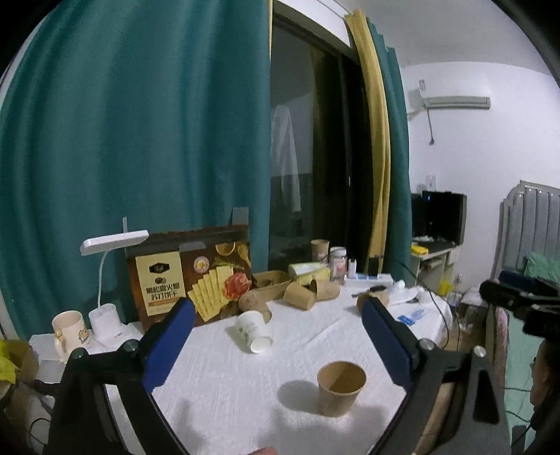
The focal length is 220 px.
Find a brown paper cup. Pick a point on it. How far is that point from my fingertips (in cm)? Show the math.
Where the fingertips would meet: pixel (277, 294), depth ≈ 13.1 cm
Brown paper cup: pixel (300, 297), depth ≈ 61.6 cm
Forward = object depth - fingertip depth = 61.6 - 13.1 = 48.5 cm
Right of the fingertips ≈ 6.8 cm
Down from the fingertips ≈ 14.1 cm
Straight-line distance = √(forward² + right² + down²) = √(48.5² + 6.8² + 14.1²) = 51.0 cm
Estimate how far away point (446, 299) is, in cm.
155.0
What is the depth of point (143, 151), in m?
0.460
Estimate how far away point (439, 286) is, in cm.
143.1
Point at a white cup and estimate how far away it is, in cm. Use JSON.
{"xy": [251, 327], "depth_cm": 44.4}
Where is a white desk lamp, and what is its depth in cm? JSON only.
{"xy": [104, 318], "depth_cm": 38.0}
